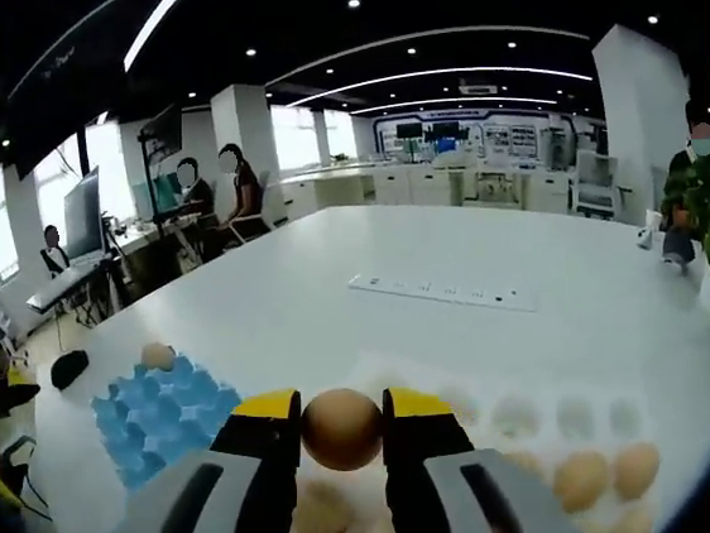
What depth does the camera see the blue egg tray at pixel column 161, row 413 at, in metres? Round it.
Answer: 0.17 metres
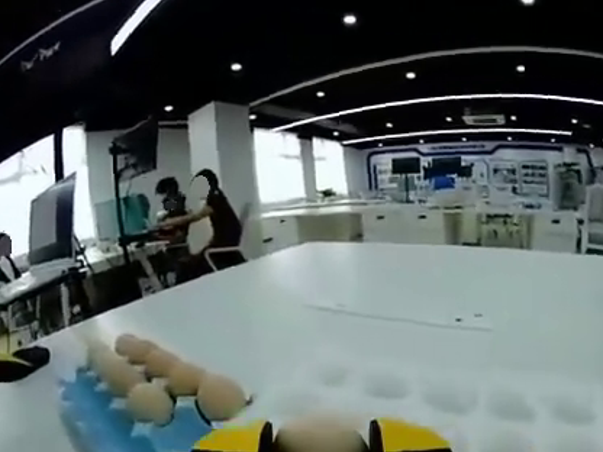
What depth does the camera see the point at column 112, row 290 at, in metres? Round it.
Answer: 1.89 metres
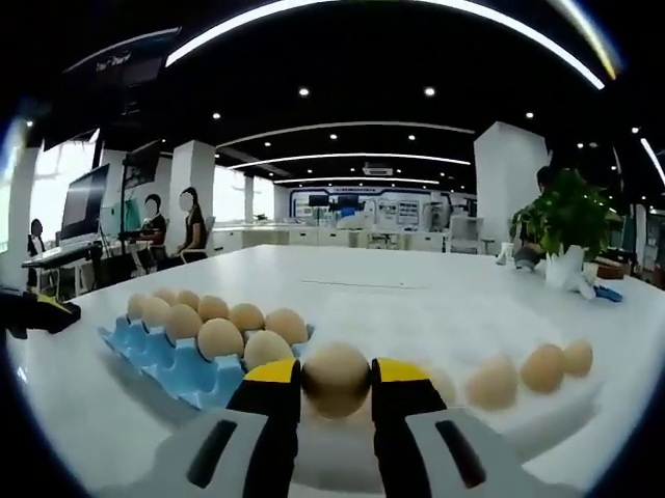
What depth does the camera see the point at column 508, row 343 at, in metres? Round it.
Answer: 0.16 metres
